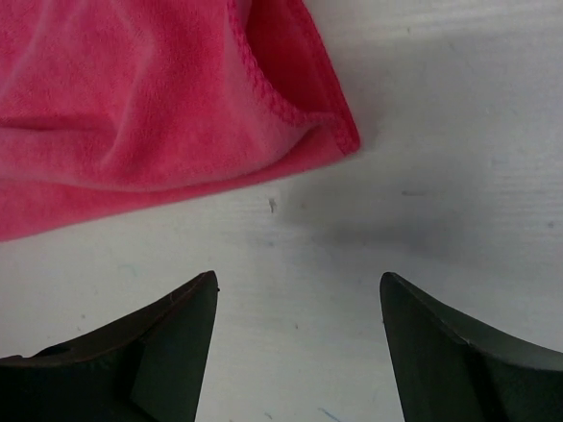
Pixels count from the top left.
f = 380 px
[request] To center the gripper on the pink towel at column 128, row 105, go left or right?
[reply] left
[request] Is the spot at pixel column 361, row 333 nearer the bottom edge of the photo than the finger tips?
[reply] yes
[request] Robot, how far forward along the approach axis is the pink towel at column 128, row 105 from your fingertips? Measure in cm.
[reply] 6.4 cm
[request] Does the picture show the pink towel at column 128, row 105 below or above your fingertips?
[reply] above
